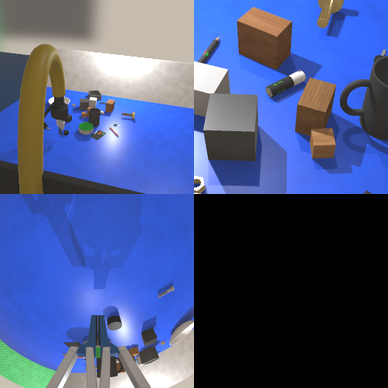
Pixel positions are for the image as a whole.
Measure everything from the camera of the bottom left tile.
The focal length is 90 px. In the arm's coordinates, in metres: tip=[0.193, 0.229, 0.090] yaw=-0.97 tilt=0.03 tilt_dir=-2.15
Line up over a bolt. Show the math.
Bolt: at (166, 291)
Where the gripper would land: (97, 300)
Error right in the picture ≈ 0.135 m
Error up in the picture ≈ 0.019 m
Picture right, in the arm's axes = (cos(yaw), sin(yaw)) = (cos(-0.97), sin(-0.97)) = (0.565, -0.825)
Picture up, in the arm's axes = (-sin(yaw), cos(yaw)) = (0.825, 0.565)
Move = error right · picture right + error up · picture up = 0.135 · (0.565, -0.825) + 0.019 · (0.825, 0.565) = (0.092, -0.101) m
Target = tip + move = (0.193, 0.229) + (0.092, -0.101) = (0.285, 0.128) m
Length of the move = √(0.092² + (-0.101)²) = 0.137 m
Lined up to begin with (within 0.02 m)? 0.137 ≥ 0.02, so no
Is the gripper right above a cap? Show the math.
Cap: at (114, 323)
Where the gripper would land: (97, 300)
Error right in the picture ≈ 0.031 m
Error up in the picture ≈ -0.041 m
Picture right, in the arm's axes = (cos(yaw), sin(yaw)) = (cos(-0.97), sin(-0.97)) = (0.565, -0.825)
Picture up, in the arm's axes = (-sin(yaw), cos(yaw)) = (0.825, 0.565)
Move = error right · picture right + error up · picture up = 0.031 · (0.565, -0.825) + (-0.041) · (0.825, 0.565) = (-0.016, -0.049) m
Target = tip + move = (0.193, 0.229) + (-0.016, -0.049) = (0.177, 0.180) m
Length of the move = √((-0.016)² + (-0.049)²) = 0.052 m
Lined up (within 0.02 m)? 0.052 ≥ 0.02, so no
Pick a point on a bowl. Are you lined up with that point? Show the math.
Bowl: at (180, 330)
Where the gripper would land: (97, 300)
Error right in the picture ≈ 0.301 m
Error up in the picture ≈ -0.134 m
Picture right, in the arm's axes = (cos(yaw), sin(yaw)) = (cos(-0.97), sin(-0.97)) = (0.565, -0.825)
Picture up, in the arm's axes = (-sin(yaw), cos(yaw)) = (0.825, 0.565)
Move = error right · picture right + error up · picture up = 0.301 · (0.565, -0.825) + (-0.134) · (0.825, 0.565) = (0.060, -0.324) m
Target = tip + move = (0.193, 0.229) + (0.060, -0.324) = (0.253, -0.095) m
Length of the move = √(0.060² + (-0.324)²) = 0.330 m
Lined up (within 0.02 m)? 0.330 ≥ 0.02, so no
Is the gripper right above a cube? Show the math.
Cube: at (149, 337)
Where the gripper would land: (97, 300)
Error right in the picture ≈ 0.135 m
Error up in the picture ≈ -0.111 m
Picture right, in the arm's axes = (cos(yaw), sin(yaw)) = (cos(-0.97), sin(-0.97)) = (0.565, -0.825)
Picture up, in the arm's axes = (-sin(yaw), cos(yaw)) = (0.825, 0.565)
Move = error right · picture right + error up · picture up = 0.135 · (0.565, -0.825) + (-0.111) · (0.825, 0.565) = (-0.015, -0.174) m
Target = tip + move = (0.193, 0.229) + (-0.015, -0.174) = (0.178, 0.055) m
Length of the move = √((-0.015)² + (-0.174)²) = 0.175 m
Lined up (within 0.02 m)? 0.175 ≥ 0.02, so no
